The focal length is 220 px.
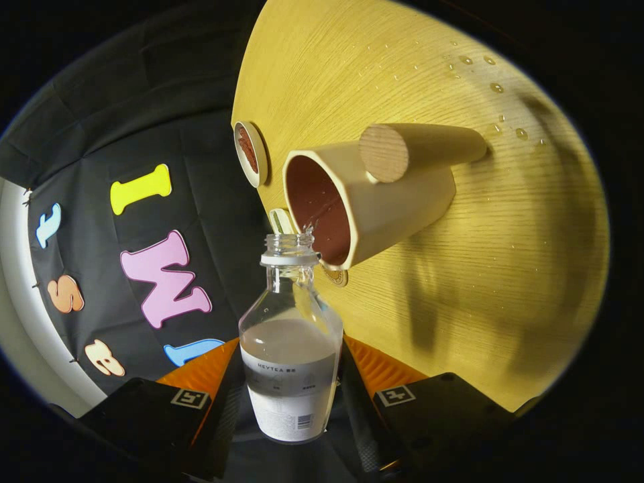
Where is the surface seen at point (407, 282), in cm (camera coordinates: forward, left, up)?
(22.7, -9.6, -5.0)

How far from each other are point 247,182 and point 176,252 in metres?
0.407

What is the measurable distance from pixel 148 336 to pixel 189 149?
0.891 metres

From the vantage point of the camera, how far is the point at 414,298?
0.223 metres

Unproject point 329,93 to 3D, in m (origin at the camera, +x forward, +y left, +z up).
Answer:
(0.204, -0.015, 0.202)

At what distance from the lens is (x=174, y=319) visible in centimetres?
62.5

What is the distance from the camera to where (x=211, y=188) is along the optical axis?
740 millimetres

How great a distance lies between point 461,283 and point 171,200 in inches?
34.79

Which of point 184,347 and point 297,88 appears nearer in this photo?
point 297,88

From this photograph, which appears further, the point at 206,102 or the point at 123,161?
the point at 206,102

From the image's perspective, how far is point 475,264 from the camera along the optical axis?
0.464 feet

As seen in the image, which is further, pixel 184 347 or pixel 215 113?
pixel 215 113

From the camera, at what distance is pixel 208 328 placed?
672 mm

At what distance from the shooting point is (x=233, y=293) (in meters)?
0.723

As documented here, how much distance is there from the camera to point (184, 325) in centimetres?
63.8

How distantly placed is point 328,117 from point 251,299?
0.714 m

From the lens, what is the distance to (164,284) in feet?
2.067
